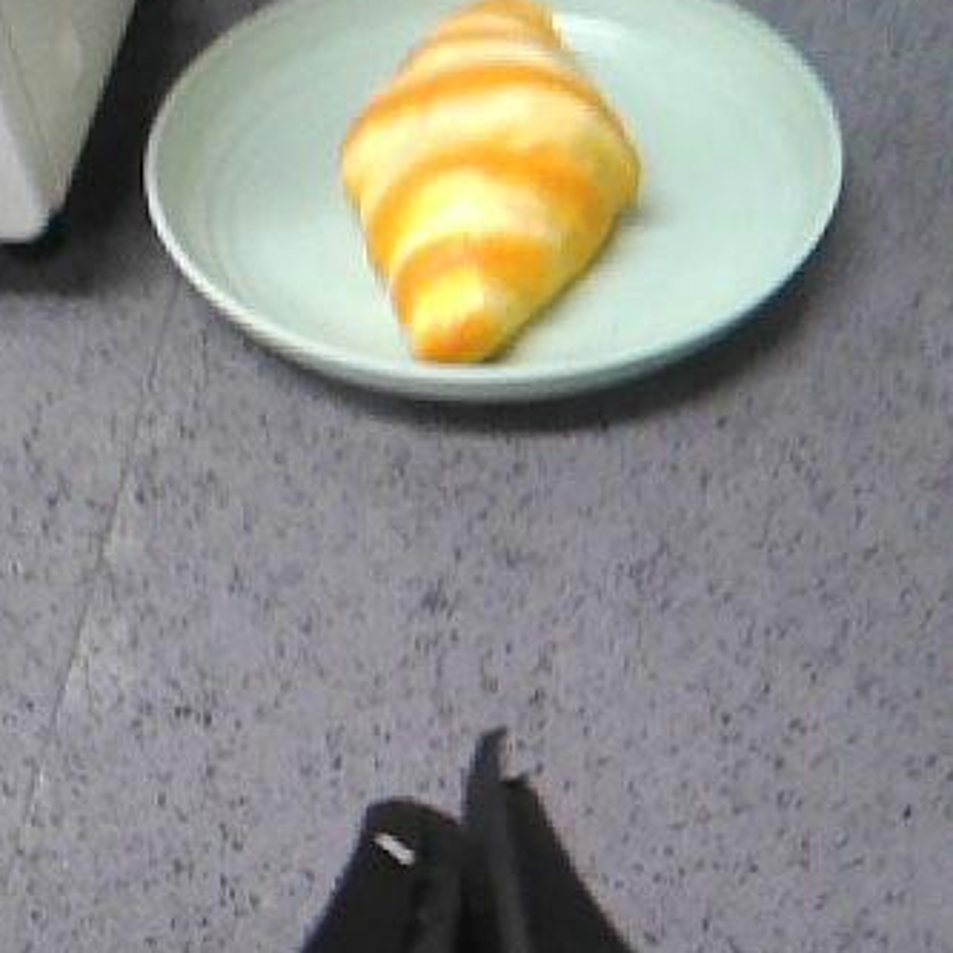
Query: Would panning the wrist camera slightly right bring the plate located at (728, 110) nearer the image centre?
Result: Yes
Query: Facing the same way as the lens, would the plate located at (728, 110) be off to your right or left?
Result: Right
